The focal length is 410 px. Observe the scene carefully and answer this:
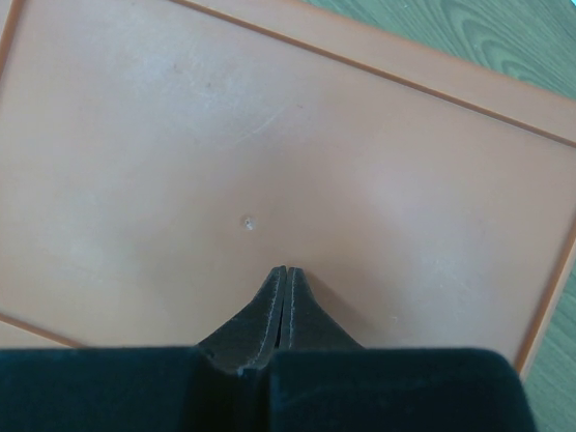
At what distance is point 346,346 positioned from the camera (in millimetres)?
78

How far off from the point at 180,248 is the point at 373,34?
0.101 meters

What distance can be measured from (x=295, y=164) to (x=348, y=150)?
0.063 feet

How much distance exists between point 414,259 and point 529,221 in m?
0.043

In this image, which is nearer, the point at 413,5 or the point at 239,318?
the point at 239,318

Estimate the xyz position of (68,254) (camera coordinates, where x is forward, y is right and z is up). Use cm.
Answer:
(15.1, -8.0, -1.4)

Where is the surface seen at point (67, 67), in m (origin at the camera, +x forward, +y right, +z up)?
(0.149, -0.079, 0.053)

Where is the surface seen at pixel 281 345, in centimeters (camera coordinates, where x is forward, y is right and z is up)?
(8.1, -0.1, -2.6)

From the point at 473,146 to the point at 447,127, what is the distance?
11 millimetres

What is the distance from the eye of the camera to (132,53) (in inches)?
5.74

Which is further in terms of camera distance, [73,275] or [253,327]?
[73,275]

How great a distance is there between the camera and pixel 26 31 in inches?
5.87

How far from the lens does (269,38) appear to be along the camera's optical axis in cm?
14.2

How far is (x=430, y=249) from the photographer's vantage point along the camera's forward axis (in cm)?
14.3

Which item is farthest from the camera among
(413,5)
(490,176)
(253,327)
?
(413,5)

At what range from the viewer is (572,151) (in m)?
0.137

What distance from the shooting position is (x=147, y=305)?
150 mm

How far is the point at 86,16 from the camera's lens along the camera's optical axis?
146 millimetres

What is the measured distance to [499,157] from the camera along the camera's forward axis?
0.456ft

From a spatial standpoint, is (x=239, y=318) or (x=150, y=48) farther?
(x=150, y=48)

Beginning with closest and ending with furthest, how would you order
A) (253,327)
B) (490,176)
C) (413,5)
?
(253,327) → (490,176) → (413,5)

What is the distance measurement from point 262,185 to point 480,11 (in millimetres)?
230

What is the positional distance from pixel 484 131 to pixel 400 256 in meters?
0.053
